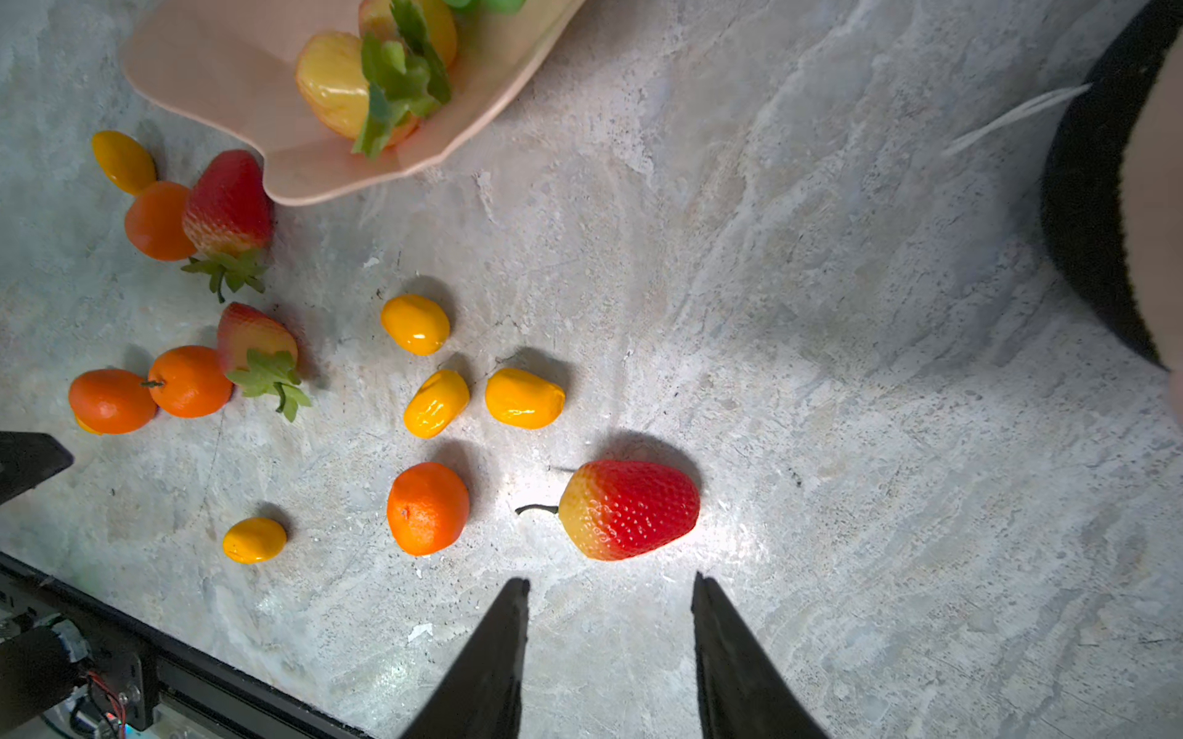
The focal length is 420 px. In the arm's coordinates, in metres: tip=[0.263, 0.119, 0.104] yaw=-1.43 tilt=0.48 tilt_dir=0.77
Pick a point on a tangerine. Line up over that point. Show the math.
Tangerine: at (429, 494)
Where the gripper would land: (664, 475)
Offset right in the image ≈ -0.115 m
Offset up in the image ≈ -0.018 m
Image right, in the arm's axes = (cos(yaw), sin(yaw)) = (cos(-1.43), sin(-1.43)) = (0.140, -0.990)
Image up, in the arm's axes = (-sin(yaw), cos(yaw)) = (0.990, 0.140)
Move = offset right × image right + offset up × image up = -0.115 × (0.140, -0.990) + (-0.018) × (0.990, 0.140) = (-0.034, 0.111) m
Target = tip + move = (0.263, 0.119) + (-0.034, 0.111) = (0.229, 0.230) m
Distance to move = √((-0.034)² + 0.111²) = 0.116 m
Already lined up (within 0.02 m)? 0.116 ≥ 0.02, so no
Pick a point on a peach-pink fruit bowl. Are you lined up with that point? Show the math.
Peach-pink fruit bowl: at (211, 55)
Where the gripper would land: (664, 475)
Offset right in the image ≈ -0.203 m
Offset up in the image ≈ 0.172 m
Image right, in the arm's axes = (cos(yaw), sin(yaw)) = (cos(-1.43), sin(-1.43)) = (0.140, -0.990)
Image up, in the arm's axes = (-sin(yaw), cos(yaw)) = (0.990, 0.140)
Move = offset right × image right + offset up × image up = -0.203 × (0.140, -0.990) + 0.172 × (0.990, 0.140) = (0.142, 0.225) m
Target = tip + move = (0.263, 0.119) + (0.142, 0.225) = (0.405, 0.344) m
Distance to move = √(0.142² + 0.225²) = 0.266 m
Lined up (within 0.02 m)? 0.266 ≥ 0.02, so no
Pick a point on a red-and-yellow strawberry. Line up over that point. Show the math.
Red-and-yellow strawberry: at (256, 345)
Where the gripper would land: (664, 475)
Offset right in the image ≈ -0.224 m
Offset up in the image ≈ 0.049 m
Image right, in the arm's axes = (cos(yaw), sin(yaw)) = (cos(-1.43), sin(-1.43)) = (0.140, -0.990)
Image up, in the arm's axes = (-sin(yaw), cos(yaw)) = (0.990, 0.140)
Move = offset right × image right + offset up × image up = -0.224 × (0.140, -0.990) + 0.049 × (0.990, 0.140) = (0.017, 0.229) m
Target = tip + move = (0.263, 0.119) + (0.017, 0.229) = (0.280, 0.348) m
Distance to move = √(0.017² + 0.229²) = 0.230 m
Already lined up (within 0.02 m)? 0.230 ≥ 0.02, so no
